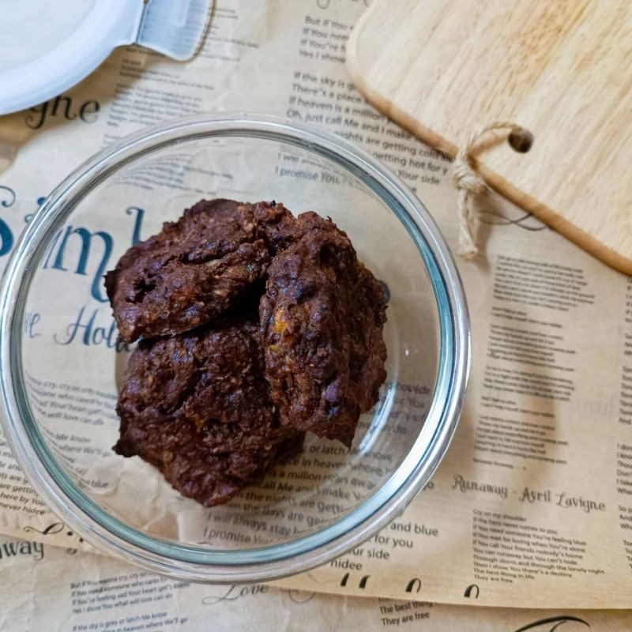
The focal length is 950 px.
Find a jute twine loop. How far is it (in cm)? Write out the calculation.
Location: (475, 181)
Endpoints: (458, 252), (501, 121)
Span in the image = √((501 − 458)² + (252 − 121)²) = 138 px
Real span ≈ 4.8 cm
Distance = focal length × real span / span in the image = 950 × 4.8 / 138 = 33.0 cm
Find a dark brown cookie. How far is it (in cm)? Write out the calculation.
Location: (322, 331)
Endpoints: (314, 214), (332, 438)
Span in the image = √((332 − 314)² + (438 − 214)²) = 225 px
Real span ≈ 6.2 cm
Distance = focal length × real span / span in the image = 950 × 6.2 / 225 = 26.2 cm
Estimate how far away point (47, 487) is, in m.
0.286
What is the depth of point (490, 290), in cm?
33.0
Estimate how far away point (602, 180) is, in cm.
32.9
